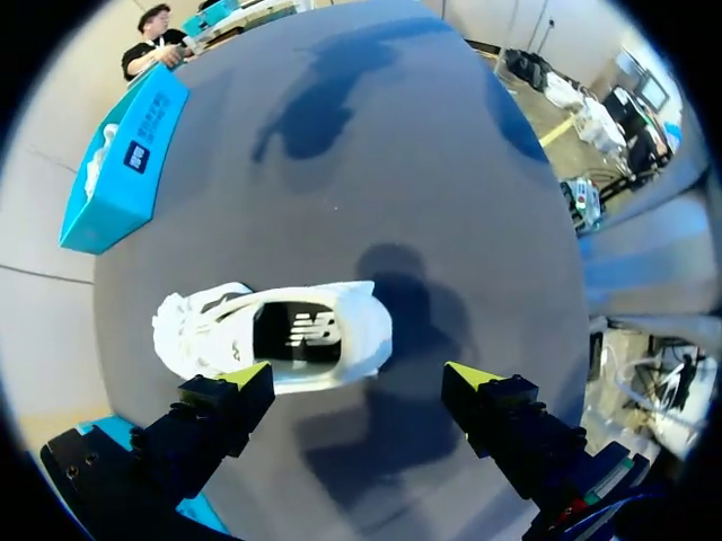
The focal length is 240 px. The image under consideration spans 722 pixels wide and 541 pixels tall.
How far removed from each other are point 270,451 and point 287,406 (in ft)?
0.270

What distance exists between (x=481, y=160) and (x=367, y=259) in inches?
7.52

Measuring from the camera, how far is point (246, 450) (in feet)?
0.757

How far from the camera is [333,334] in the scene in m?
0.197

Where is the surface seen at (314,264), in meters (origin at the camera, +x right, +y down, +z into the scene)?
(-0.048, -0.012, 0.249)

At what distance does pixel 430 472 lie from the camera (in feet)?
0.674

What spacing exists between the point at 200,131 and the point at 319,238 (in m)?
0.342

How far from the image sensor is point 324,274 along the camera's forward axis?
0.247m

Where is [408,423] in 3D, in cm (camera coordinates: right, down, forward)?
(5.4, 15.9, 21.8)

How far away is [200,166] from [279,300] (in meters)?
0.305

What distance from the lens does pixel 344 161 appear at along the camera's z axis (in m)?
0.261

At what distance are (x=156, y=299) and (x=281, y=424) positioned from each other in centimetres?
26.9

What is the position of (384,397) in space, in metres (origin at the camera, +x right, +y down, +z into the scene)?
(0.026, 0.126, 0.225)

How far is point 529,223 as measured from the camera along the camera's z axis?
22.8cm

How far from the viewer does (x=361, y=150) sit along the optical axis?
0.854 feet

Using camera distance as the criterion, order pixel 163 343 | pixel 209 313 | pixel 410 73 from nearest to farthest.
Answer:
pixel 209 313, pixel 163 343, pixel 410 73

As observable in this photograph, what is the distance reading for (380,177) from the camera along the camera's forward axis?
0.254 metres

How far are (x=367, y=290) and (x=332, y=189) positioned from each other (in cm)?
12.1

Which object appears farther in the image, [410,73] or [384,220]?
[410,73]

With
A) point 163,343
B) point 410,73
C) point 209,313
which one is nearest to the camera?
point 209,313

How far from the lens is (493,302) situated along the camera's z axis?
0.224 metres

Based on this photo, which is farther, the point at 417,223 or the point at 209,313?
the point at 417,223

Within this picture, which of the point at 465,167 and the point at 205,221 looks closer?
the point at 465,167
